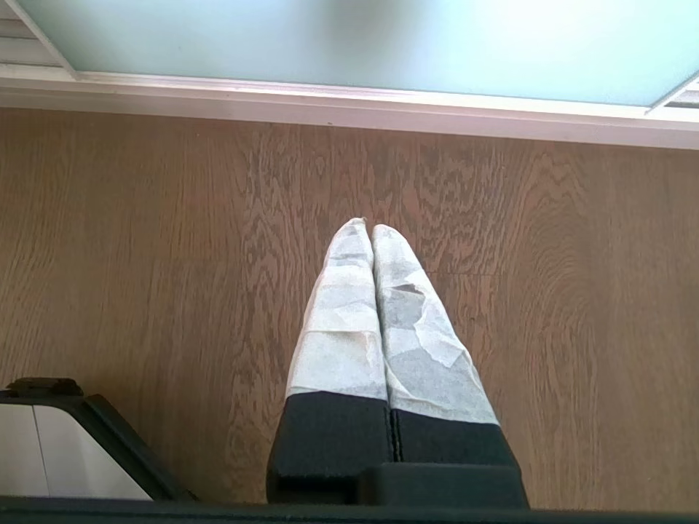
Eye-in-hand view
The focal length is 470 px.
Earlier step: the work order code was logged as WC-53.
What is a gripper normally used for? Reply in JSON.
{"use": "grasping and holding objects"}
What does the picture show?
A black gripper with its fingertips wrapped in whitish tape points across a brown wood-grain surface toward a pale frosted panel.
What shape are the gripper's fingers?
They are long and taper toward rounded tips.
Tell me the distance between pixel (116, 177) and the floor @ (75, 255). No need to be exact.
14cm
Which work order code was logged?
It was WC-53.
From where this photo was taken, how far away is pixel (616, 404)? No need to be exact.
72cm
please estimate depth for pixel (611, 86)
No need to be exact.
67cm
